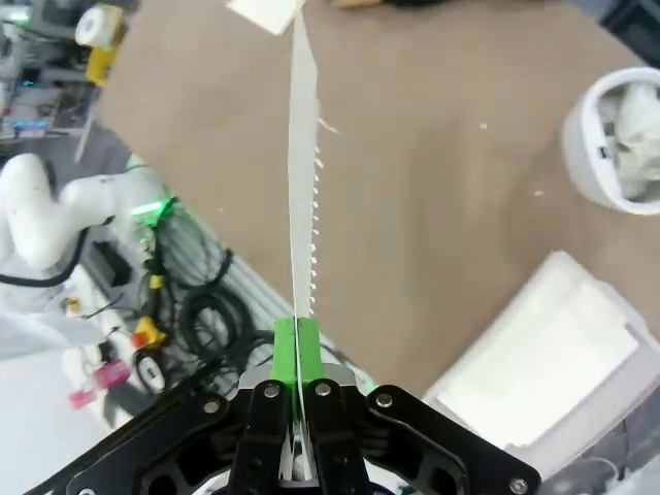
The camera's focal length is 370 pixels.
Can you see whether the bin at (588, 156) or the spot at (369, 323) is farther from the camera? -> the spot at (369, 323)
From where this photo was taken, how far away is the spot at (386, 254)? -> 50.2 cm
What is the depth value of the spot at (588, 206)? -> 37.7 cm
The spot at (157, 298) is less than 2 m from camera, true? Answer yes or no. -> yes
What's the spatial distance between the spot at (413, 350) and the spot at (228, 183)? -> 39.0 cm
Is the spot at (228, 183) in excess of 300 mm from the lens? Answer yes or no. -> yes
